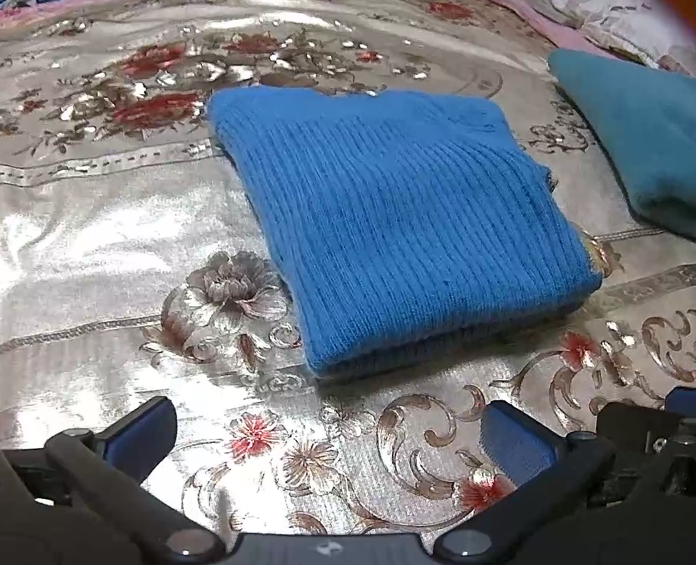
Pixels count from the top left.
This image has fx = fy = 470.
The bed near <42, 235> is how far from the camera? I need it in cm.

About 26.3 centimetres from the camera.

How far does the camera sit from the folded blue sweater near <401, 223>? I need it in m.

Around 0.227 metres.

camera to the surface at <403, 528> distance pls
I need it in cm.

The depth is 17.0 centimetres.

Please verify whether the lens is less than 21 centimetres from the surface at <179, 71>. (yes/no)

no

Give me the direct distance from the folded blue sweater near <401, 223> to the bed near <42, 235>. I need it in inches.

9.1 inches

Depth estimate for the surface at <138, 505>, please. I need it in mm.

I'd say 66 millimetres.

